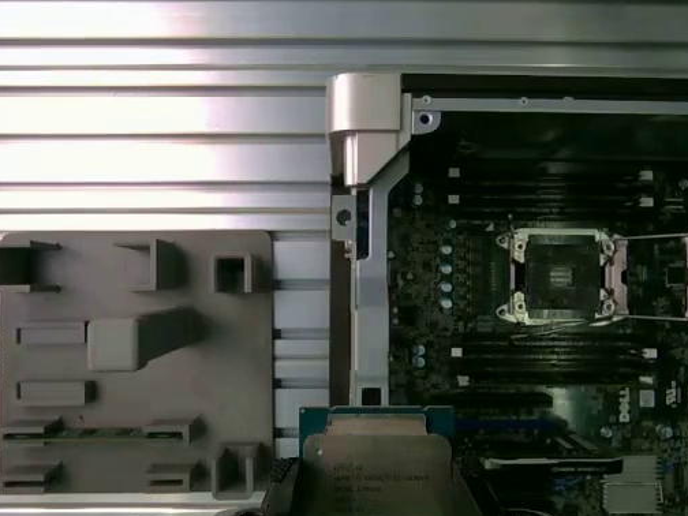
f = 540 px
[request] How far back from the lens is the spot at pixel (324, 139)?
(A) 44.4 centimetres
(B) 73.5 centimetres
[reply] (A)
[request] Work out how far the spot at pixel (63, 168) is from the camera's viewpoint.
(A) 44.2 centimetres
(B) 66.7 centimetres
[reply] (A)
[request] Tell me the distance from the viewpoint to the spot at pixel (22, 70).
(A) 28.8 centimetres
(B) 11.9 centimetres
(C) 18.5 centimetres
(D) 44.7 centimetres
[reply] (D)
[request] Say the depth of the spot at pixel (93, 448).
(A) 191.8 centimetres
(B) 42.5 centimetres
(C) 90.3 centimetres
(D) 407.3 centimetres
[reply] (B)
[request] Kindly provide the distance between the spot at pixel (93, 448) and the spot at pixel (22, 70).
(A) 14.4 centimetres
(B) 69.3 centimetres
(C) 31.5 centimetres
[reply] (C)
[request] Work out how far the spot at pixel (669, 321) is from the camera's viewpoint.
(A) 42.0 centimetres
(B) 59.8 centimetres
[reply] (A)
